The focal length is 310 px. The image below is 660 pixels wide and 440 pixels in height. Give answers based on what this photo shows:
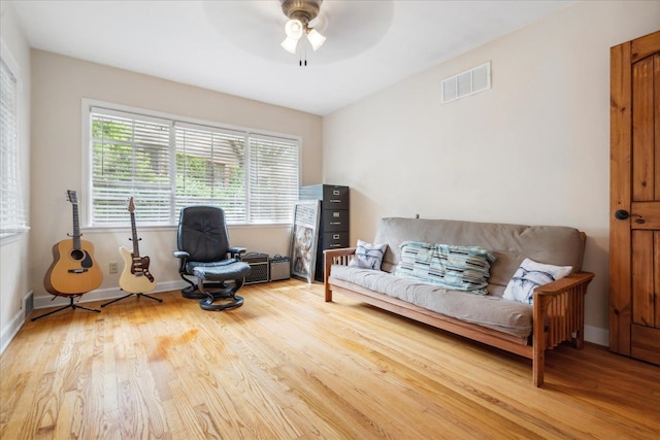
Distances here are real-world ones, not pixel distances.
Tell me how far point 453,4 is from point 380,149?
1856 mm

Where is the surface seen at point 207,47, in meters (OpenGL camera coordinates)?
(-1.19, 1.67, -3.04)

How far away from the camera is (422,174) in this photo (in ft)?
11.6

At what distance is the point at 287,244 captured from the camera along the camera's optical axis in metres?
4.84

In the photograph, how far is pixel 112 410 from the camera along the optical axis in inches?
61.0

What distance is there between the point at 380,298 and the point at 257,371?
1277 mm

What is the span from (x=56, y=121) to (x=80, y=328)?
2126mm

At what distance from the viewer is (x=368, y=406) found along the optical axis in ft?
5.22

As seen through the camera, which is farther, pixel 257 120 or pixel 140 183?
pixel 257 120

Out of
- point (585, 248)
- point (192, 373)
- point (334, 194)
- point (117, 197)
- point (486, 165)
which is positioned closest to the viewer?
point (192, 373)

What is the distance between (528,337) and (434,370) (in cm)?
58

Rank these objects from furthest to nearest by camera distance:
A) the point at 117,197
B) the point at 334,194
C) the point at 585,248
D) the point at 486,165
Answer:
the point at 334,194
the point at 117,197
the point at 486,165
the point at 585,248

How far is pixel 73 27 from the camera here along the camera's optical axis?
2.74 m

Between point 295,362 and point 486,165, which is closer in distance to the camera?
point 295,362

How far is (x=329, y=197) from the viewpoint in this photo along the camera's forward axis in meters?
4.34

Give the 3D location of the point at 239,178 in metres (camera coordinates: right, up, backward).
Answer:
(-1.27, 0.58, -4.42)

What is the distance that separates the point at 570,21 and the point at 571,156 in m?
1.04

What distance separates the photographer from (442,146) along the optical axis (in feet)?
10.9

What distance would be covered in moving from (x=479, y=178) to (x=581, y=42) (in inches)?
48.6

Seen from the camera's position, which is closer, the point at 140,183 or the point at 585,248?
the point at 585,248

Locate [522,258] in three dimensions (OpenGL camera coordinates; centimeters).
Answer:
(149, -30, -243)

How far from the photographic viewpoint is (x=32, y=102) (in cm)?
308

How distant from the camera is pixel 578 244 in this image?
2242 mm
